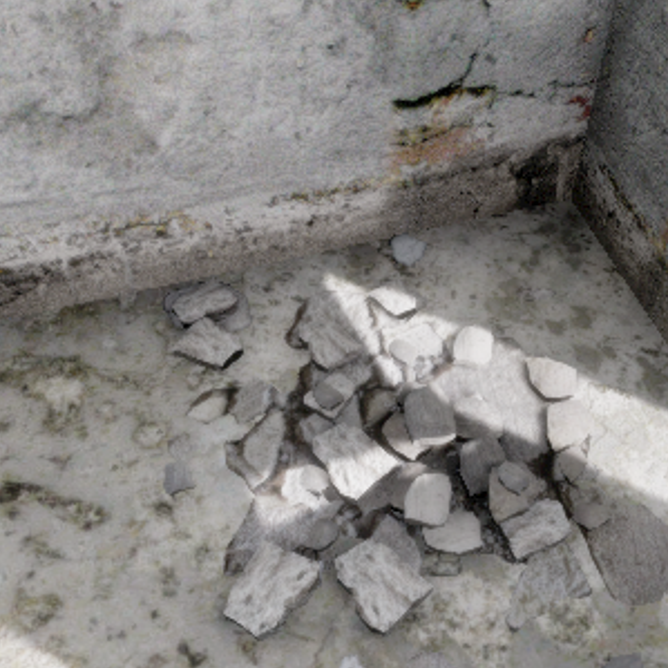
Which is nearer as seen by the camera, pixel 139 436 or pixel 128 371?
pixel 139 436

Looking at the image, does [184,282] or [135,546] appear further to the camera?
[184,282]

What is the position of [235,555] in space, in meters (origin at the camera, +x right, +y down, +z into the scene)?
(-0.40, 0.94, 3.01)

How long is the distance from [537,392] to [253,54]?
192 centimetres

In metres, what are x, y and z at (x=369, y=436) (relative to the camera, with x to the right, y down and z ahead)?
(0.18, 0.49, 3.34)

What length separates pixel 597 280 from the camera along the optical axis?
3887 mm

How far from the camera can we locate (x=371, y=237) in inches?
166

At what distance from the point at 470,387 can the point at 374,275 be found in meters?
0.91

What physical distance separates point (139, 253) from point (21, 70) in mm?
968

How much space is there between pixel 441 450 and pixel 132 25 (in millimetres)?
2095

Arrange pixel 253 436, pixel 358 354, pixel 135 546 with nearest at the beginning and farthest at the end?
pixel 135 546 → pixel 253 436 → pixel 358 354

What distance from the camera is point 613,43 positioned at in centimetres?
359

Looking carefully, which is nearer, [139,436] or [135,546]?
[135,546]

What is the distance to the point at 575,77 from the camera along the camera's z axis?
12.3ft

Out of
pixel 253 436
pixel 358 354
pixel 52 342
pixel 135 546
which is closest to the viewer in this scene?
pixel 135 546

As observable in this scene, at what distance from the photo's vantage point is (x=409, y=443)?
10.5 feet

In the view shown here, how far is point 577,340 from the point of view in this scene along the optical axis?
362cm

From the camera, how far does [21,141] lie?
134 inches

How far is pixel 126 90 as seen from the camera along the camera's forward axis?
3338mm

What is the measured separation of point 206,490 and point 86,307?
4.38ft

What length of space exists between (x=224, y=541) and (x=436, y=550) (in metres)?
0.91

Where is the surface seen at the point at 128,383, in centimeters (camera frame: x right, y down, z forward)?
(-97, 27, 369)

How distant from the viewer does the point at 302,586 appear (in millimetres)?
2805
